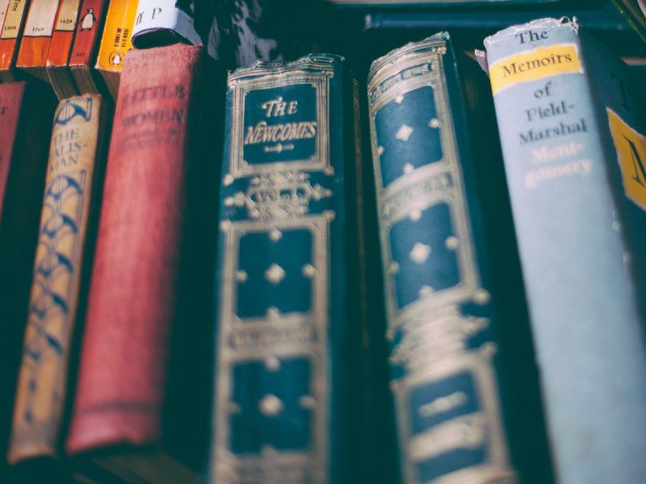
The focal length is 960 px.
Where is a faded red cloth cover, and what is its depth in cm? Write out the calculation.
Position in the image: (137, 255)
Edge pixels: (109, 444), (164, 48)
Apparent size = sqrt((164 - 109)^2 + (444 - 48)^2) = 400 px
Real size: about 18.8 cm
Distance = focal length * real size / apparent size = 960 * 18.8 / 400 = 45.1 cm
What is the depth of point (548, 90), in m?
0.482
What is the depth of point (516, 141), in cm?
47.1
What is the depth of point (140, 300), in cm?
43.7
